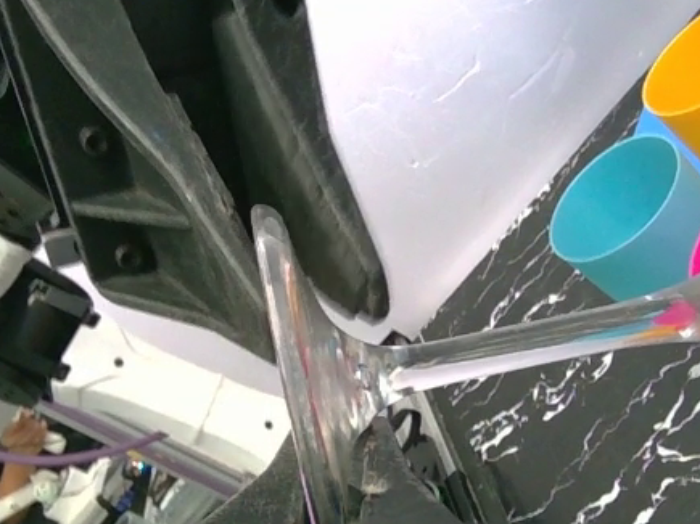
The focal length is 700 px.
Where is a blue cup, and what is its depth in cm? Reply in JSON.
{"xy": [638, 203], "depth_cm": 40.7}
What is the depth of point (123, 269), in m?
0.17
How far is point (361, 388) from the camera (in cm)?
12.9
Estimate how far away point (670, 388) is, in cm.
49.0
